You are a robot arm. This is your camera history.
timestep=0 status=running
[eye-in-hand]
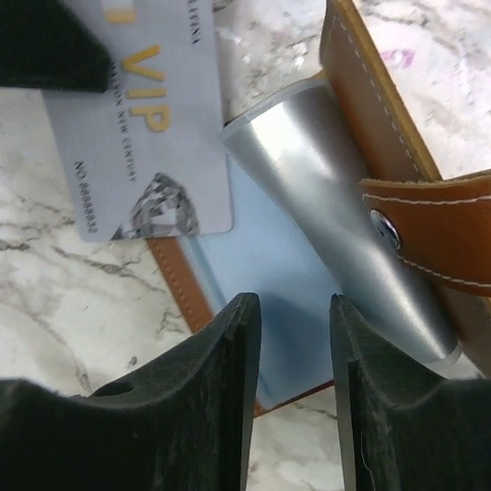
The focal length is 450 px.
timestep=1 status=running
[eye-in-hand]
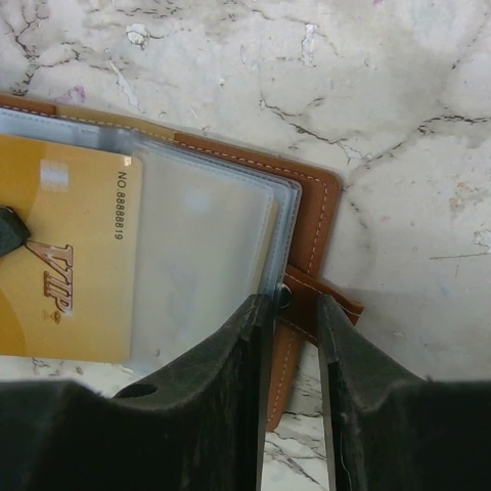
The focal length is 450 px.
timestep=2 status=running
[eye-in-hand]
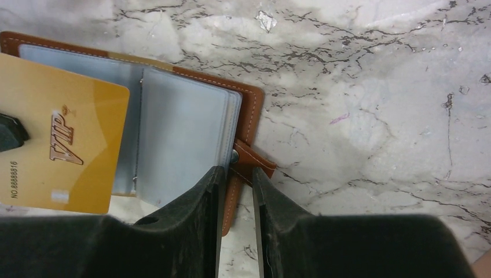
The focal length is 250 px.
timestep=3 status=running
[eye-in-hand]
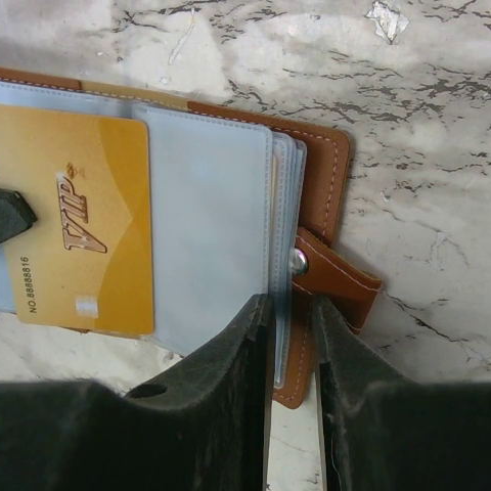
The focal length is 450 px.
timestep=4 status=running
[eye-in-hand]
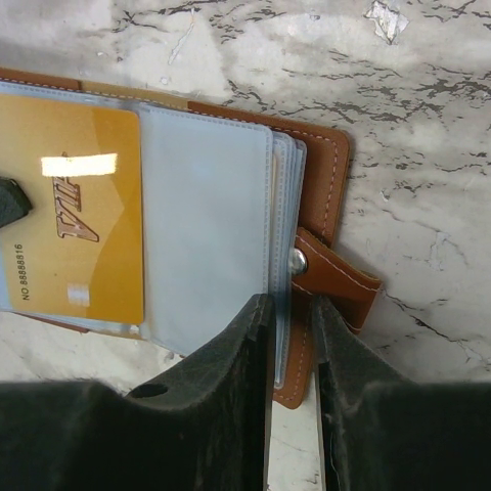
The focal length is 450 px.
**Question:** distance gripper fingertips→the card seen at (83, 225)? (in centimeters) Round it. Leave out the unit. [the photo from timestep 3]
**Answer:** 8

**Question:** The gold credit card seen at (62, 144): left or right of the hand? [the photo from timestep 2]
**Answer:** left

